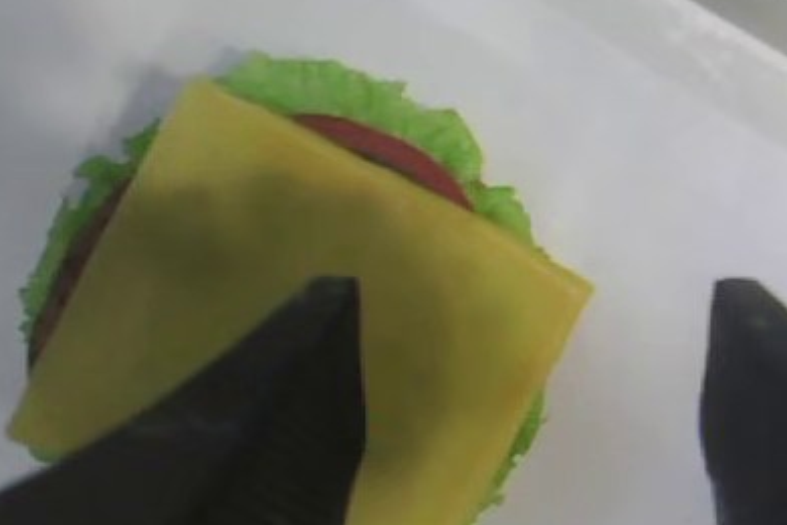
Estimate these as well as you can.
- Under 20 centimetres from my fingertips to the yellow cheese at (241,208)?
= yep
